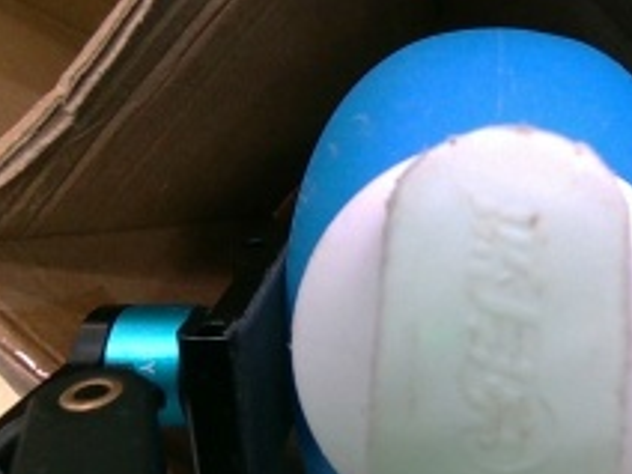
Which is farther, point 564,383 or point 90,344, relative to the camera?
point 90,344

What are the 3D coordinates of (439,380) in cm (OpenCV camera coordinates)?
(1.3, 1.4, 6.4)

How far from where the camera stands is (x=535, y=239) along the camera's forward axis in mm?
61

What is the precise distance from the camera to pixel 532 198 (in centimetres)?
6.0

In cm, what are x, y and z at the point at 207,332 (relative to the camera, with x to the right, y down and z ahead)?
(-1.3, 1.1, 7.9)

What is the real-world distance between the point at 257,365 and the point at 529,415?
35 mm

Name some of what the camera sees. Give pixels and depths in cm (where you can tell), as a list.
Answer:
- blue bottle (490, 335): 6.2 cm
- cardboard box (162, 81)

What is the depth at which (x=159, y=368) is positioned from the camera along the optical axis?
8.1 centimetres

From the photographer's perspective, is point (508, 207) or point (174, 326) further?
point (174, 326)

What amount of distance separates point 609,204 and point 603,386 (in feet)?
0.060

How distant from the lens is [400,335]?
6.4cm

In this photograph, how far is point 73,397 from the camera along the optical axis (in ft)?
0.241

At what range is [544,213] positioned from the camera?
0.060 m

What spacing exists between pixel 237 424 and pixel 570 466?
1.55 inches

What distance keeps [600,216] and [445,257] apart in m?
0.016

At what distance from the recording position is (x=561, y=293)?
0.060m

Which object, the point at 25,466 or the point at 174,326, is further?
the point at 174,326

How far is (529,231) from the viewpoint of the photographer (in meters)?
0.061
